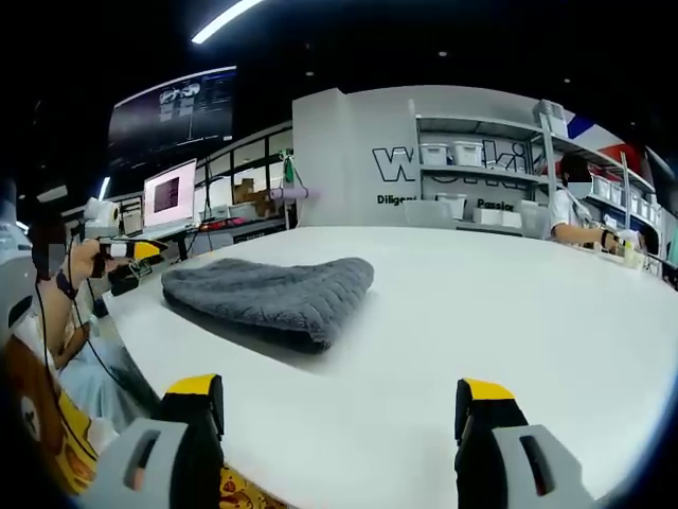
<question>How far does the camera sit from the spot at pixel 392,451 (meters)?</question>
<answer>0.096 m</answer>
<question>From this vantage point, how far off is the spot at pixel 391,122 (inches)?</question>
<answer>86.4 in</answer>
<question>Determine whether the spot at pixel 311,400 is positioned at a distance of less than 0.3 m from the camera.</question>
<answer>yes</answer>
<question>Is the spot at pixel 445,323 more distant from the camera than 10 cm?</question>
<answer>yes</answer>
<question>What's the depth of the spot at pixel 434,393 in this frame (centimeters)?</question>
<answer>13.4 cm</answer>
